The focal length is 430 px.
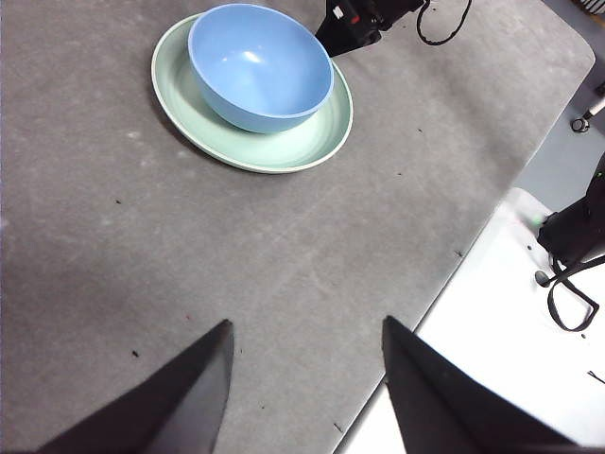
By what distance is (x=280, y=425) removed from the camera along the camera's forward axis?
0.314m

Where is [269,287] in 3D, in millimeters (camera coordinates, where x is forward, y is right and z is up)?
(359, -33, -50)

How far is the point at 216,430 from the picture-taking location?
0.107m

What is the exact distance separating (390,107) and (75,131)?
34.1cm

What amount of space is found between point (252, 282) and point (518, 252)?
305 millimetres

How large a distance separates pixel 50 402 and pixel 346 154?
335mm

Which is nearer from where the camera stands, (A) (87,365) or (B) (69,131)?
(A) (87,365)

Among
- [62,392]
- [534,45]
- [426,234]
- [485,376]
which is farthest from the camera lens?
[534,45]

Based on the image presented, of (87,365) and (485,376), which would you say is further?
(485,376)

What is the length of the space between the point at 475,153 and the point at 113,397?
1.527ft

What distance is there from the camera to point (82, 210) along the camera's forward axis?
33.2cm

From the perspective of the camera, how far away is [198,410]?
9.3cm

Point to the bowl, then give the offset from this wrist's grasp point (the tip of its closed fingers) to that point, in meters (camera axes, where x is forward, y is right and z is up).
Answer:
(260, 61), offset (0.332, -0.053, 0.205)

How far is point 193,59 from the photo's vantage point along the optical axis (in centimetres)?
36.7

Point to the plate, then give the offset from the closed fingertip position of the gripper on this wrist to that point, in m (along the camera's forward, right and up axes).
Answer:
(285,152), offset (0.302, -0.025, 0.104)

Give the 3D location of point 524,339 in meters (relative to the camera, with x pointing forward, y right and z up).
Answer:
(0.426, 0.211, -0.110)

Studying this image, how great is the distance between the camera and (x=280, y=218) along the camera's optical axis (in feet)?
1.292

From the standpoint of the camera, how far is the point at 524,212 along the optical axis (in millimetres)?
514

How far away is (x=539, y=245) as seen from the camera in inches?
19.52
